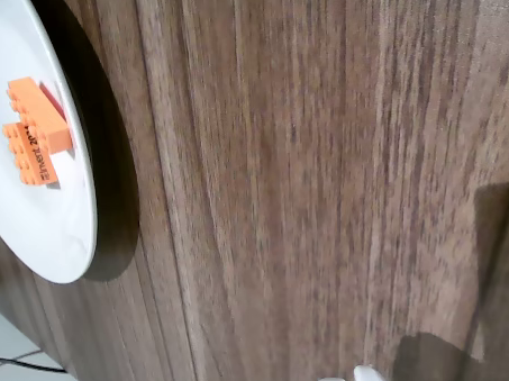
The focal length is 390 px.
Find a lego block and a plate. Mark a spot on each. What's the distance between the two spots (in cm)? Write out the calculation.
Lego block: pixel (41, 117), depth ≈ 19.1 cm
Plate: pixel (46, 224), depth ≈ 25.2 cm
Difference across the image ≈ 6.2 cm
Depth difference = 25.2 − 19.1 = 6.1 cm
Distance = √(difference across the image² + depth difference²) = √(6.2² + 6.1²) = 8.7 cm
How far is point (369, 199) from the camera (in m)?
0.13
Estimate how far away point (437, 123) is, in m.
0.10
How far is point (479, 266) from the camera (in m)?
0.11
